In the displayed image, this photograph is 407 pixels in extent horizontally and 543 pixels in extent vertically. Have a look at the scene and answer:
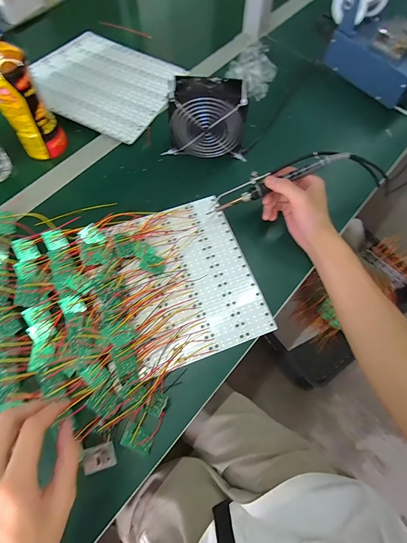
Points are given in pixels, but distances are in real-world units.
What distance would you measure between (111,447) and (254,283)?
0.28m

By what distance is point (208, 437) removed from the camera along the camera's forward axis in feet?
1.64

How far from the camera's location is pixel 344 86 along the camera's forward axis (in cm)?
61.8

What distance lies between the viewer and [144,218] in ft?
1.61

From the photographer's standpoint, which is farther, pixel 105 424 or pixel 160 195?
pixel 160 195

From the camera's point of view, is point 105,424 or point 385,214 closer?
point 105,424

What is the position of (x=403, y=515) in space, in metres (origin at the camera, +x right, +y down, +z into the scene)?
(0.629, 0.770, 0.974)

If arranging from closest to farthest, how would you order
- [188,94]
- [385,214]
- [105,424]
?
[105,424] → [188,94] → [385,214]

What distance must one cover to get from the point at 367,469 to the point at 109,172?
1.20 m

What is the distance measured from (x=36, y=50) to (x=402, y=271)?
137.1 centimetres

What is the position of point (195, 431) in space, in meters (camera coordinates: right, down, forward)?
(-0.012, 0.262, 0.507)

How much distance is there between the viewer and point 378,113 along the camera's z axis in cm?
60.5

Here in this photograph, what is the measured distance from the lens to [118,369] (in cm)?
37.4

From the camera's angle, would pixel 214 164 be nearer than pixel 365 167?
No

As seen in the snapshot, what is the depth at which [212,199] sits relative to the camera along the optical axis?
51.1 cm

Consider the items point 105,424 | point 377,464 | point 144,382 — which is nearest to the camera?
point 105,424

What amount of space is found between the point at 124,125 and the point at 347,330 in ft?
1.66

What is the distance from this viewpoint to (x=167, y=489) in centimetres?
46.3

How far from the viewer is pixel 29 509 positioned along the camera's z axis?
0.23 metres

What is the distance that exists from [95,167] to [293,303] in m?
0.93

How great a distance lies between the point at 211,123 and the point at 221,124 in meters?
0.02

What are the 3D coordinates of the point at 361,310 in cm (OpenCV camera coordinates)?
(20.6, 5.1, 40.3)

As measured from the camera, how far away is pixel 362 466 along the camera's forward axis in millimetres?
1031
